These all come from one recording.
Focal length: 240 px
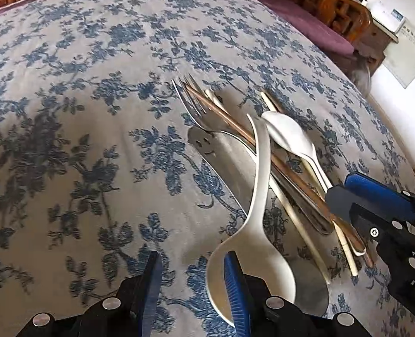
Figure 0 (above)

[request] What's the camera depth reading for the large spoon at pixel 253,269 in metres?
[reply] 0.130
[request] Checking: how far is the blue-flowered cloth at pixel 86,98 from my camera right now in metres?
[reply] 0.183
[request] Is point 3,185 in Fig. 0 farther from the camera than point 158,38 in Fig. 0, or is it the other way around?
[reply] point 158,38 in Fig. 0
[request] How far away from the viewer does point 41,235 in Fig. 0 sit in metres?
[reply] 0.117
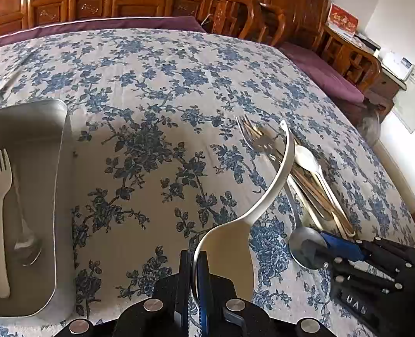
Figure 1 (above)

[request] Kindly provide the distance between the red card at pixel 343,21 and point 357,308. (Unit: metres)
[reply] 1.838
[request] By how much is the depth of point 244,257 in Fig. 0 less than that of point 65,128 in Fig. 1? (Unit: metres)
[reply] 0.049
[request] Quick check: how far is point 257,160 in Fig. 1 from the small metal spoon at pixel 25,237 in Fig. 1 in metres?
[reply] 0.271
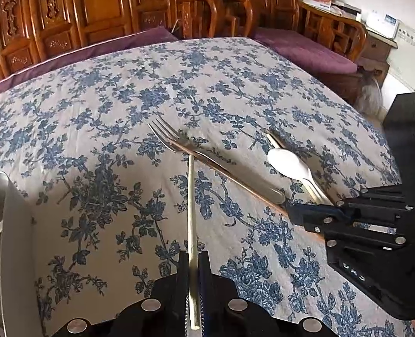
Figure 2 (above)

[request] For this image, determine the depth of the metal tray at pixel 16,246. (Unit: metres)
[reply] 0.147
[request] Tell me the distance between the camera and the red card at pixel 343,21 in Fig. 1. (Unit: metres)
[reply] 1.253
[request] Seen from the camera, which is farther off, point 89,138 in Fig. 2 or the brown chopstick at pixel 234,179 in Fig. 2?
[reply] point 89,138 in Fig. 2
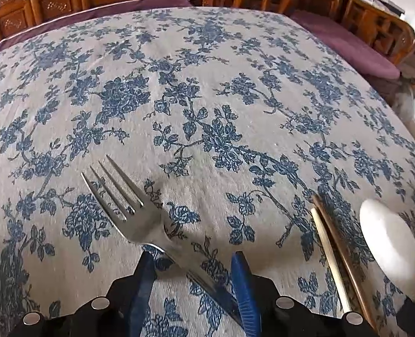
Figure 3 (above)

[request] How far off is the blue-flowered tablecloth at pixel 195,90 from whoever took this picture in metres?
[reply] 0.214
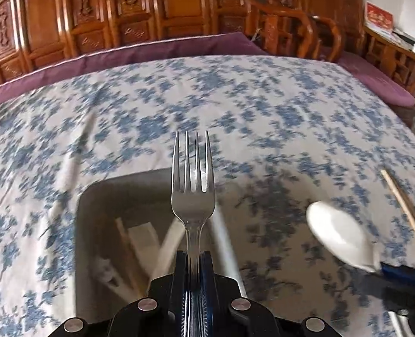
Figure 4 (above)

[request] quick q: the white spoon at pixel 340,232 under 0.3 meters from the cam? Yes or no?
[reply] Yes.
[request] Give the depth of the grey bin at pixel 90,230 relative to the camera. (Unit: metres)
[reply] 0.193
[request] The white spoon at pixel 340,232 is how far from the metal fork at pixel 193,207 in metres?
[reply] 0.097
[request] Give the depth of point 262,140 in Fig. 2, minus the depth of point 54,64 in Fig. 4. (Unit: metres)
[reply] -0.622
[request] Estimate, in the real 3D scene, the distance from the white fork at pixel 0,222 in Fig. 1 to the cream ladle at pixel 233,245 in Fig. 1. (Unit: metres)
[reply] 0.203
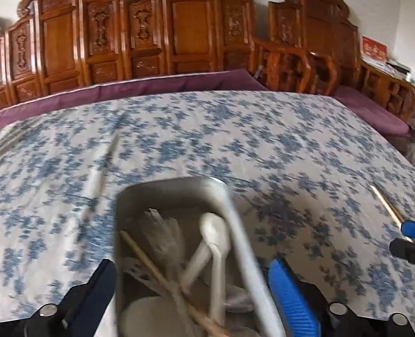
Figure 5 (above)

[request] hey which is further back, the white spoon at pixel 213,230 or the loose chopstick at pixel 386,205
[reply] loose chopstick
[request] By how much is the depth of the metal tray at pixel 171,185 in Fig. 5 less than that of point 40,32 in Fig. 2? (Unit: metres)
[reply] 0.536
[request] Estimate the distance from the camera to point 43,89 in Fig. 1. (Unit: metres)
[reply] 0.296
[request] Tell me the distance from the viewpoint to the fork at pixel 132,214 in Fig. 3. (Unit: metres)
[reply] 0.137
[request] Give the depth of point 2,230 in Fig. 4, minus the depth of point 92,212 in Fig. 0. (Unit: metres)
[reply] 0.082
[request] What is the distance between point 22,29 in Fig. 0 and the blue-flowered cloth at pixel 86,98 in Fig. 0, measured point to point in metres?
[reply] 0.250
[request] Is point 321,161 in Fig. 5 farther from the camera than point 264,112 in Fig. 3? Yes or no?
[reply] Yes.
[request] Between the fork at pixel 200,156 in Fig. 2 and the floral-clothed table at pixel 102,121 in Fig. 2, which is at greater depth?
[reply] floral-clothed table
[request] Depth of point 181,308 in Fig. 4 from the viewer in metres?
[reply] 0.074
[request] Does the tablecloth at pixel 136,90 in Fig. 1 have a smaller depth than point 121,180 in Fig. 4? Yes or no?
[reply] No.
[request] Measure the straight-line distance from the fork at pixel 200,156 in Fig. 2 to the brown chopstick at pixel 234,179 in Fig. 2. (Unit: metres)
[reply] 0.049
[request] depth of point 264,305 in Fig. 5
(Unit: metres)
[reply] 0.165
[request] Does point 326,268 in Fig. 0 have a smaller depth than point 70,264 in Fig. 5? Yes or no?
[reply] Yes.
